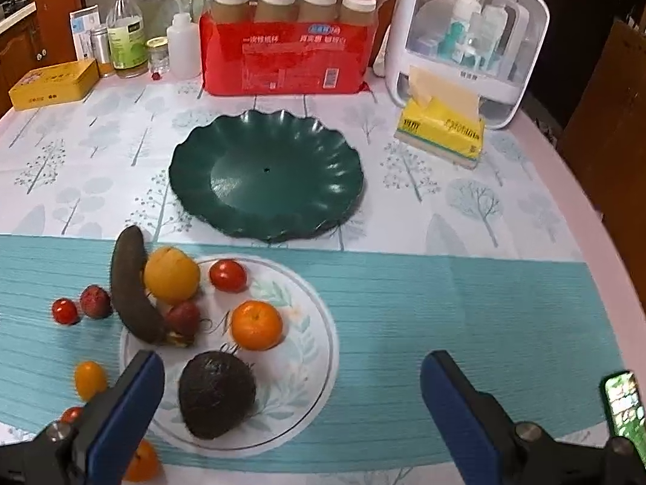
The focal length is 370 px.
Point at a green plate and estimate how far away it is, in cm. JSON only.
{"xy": [266, 174], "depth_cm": 46.2}
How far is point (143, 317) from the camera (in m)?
0.31
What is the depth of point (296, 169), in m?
0.47
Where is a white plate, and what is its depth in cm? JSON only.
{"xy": [315, 356], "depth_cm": 32.8}
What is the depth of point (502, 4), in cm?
48.4
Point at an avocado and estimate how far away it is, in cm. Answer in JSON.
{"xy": [217, 394], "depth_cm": 25.0}
